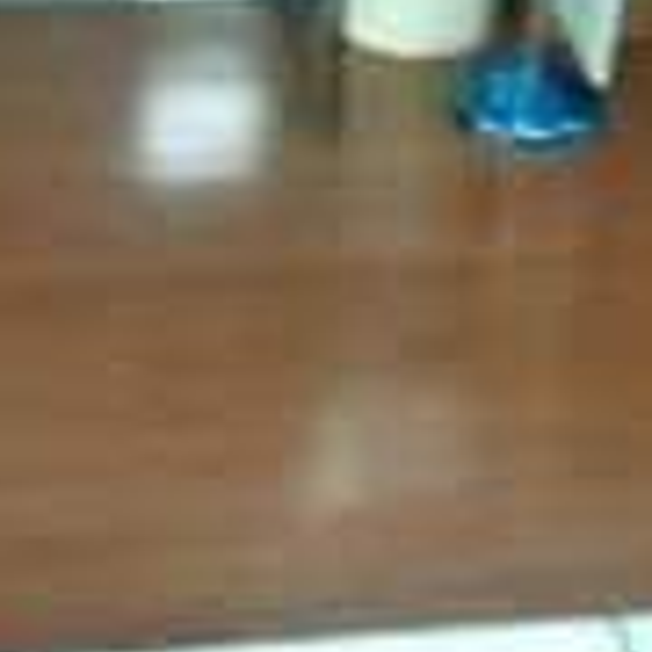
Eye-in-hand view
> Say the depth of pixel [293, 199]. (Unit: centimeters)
about 116.3 centimeters
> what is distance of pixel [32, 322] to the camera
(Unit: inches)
about 41.0 inches
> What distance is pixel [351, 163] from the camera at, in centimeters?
about 120.2 centimeters
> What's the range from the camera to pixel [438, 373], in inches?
about 40.2 inches
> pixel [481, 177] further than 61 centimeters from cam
yes
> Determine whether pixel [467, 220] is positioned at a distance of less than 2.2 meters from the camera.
yes
